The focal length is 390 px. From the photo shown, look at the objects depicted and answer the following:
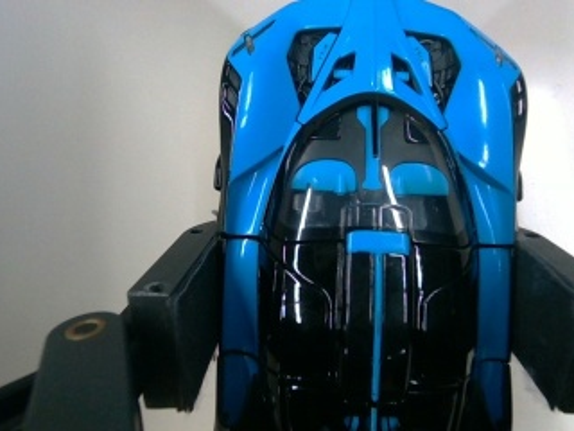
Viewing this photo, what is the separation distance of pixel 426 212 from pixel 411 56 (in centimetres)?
3.1

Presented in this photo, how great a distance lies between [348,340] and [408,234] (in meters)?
0.021

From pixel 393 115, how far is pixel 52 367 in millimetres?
67

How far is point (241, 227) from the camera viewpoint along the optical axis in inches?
2.94

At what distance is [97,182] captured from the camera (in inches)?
8.94

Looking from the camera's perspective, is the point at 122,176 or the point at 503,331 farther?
the point at 122,176

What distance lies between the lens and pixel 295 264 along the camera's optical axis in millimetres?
70

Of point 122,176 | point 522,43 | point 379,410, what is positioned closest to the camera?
point 379,410

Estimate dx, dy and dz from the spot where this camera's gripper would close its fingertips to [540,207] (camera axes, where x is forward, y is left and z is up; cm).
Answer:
(6.9, -10.6, 1.1)

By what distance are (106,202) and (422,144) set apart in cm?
19.7

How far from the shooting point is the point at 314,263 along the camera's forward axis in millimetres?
69

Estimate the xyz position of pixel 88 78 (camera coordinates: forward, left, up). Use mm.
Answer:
(234, 114, 79)

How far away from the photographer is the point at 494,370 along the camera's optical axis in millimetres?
68

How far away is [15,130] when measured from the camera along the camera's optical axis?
0.790ft

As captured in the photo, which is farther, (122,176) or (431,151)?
(122,176)

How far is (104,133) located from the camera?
0.229 m

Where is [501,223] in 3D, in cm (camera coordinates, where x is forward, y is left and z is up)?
(7.1, -4.1, -0.2)

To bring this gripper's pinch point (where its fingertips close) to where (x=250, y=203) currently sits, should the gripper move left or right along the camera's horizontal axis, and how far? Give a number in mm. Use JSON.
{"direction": "left", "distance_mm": 25}

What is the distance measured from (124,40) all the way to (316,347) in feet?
0.749

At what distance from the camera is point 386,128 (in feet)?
0.241

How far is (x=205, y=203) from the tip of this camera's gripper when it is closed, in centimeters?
12.0

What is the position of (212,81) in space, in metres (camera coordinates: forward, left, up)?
(0.219, 0.041, 0.074)

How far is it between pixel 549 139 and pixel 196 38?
195mm

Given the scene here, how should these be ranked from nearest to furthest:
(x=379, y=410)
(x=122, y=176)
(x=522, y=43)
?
(x=379, y=410) < (x=522, y=43) < (x=122, y=176)

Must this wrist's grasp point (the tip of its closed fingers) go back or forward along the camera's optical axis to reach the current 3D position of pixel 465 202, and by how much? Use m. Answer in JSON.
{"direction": "back", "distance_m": 0.040}

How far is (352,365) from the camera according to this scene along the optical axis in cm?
6.3

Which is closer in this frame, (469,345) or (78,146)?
(469,345)
